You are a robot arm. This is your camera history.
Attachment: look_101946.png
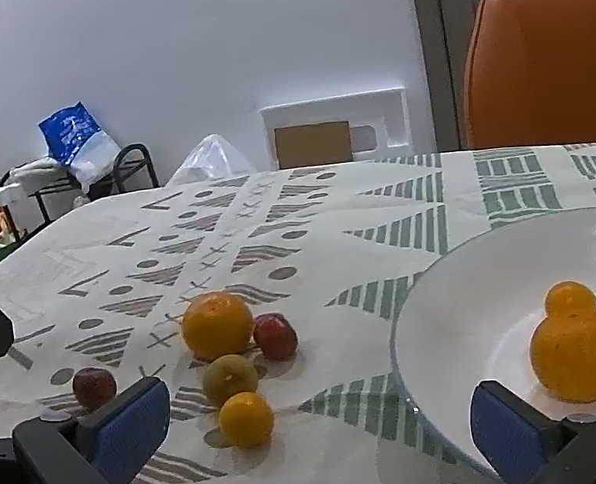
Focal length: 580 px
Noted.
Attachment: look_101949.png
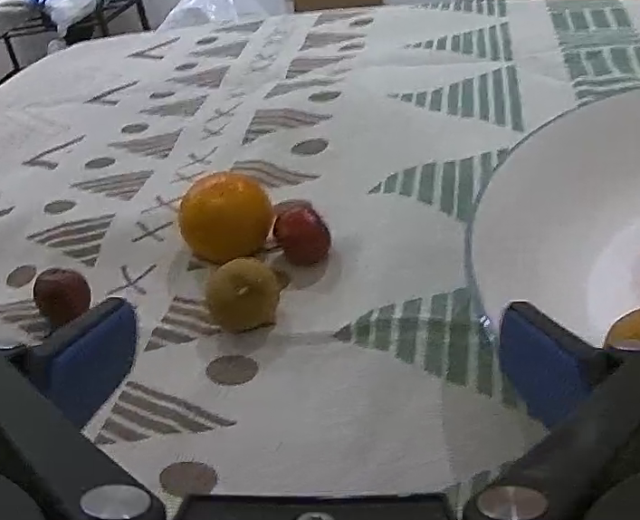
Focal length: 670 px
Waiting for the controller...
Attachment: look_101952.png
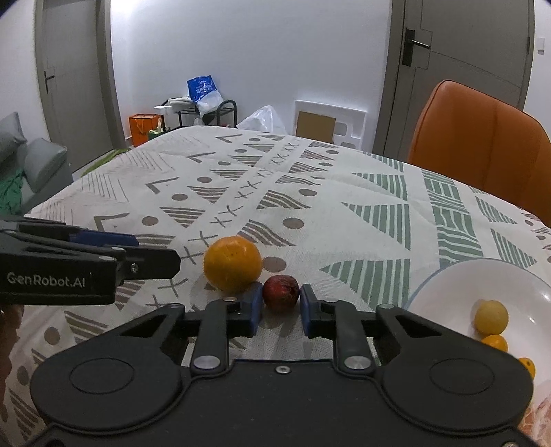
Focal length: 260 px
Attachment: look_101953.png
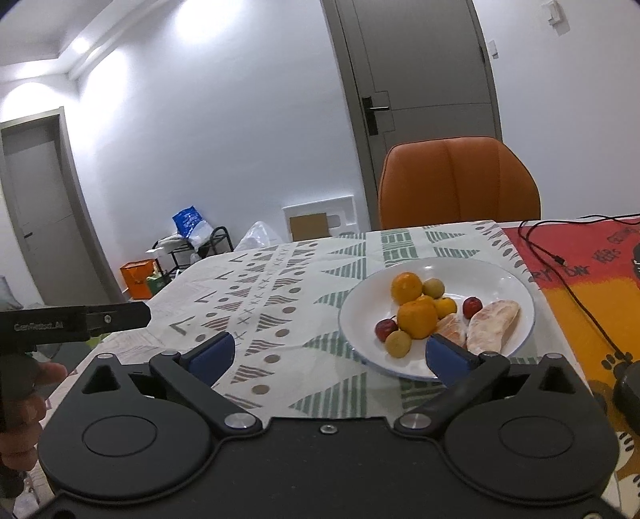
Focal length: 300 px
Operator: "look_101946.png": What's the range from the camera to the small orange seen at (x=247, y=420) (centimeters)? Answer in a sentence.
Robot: The depth at the small orange seen at (x=247, y=420) is 24.9cm.
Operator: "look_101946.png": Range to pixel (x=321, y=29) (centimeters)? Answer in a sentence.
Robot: Along the camera's viewing axis, pixel (x=321, y=29) is 170.6cm out.
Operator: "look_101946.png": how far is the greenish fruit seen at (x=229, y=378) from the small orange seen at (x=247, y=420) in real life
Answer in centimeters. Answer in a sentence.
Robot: Measured in 3D, the distance from the small orange seen at (x=247, y=420) to the greenish fruit seen at (x=229, y=378) is 3.2cm.
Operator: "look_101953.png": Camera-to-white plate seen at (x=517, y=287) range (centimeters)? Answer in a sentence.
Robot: The distance from the camera to the white plate seen at (x=517, y=287) is 28.5cm.
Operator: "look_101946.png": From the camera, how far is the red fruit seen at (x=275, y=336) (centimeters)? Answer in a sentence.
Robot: The distance from the camera to the red fruit seen at (x=275, y=336) is 30.5cm.
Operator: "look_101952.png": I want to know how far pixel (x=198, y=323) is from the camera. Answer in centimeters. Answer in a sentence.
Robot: In camera coordinates, pixel (x=198, y=323) has a depth of 8.5cm.
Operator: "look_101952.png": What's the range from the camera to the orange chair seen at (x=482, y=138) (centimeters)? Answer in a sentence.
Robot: Seen from the camera, the orange chair seen at (x=482, y=138) lies at a depth of 46.2cm.
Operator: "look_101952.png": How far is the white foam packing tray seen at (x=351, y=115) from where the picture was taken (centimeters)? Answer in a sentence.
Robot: The distance from the camera to the white foam packing tray seen at (x=351, y=115) is 144.1cm.
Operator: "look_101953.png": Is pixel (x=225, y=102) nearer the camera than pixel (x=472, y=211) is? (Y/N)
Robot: N
